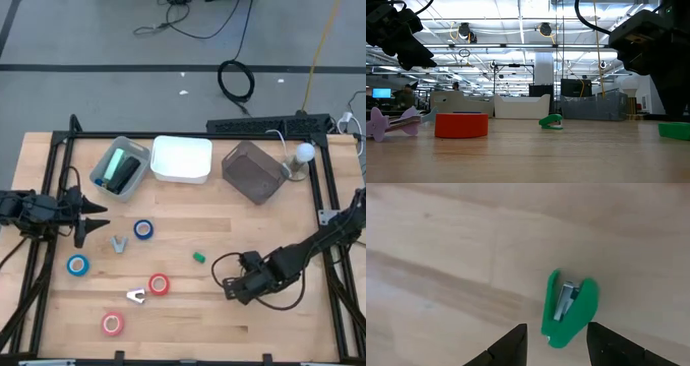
(1) In the wrist camera image, what side-to-side and up-down translation aligns the tool tip with the small green stapler near <568, 309>? Measure in cm.
Solution: Right: 0.7 cm; up: 0.9 cm
(2) Report the distance the small green stapler near <568, 309> lies ahead of the fingertips along the gripper's heading. Measure in cm.
Solution: 0.8 cm
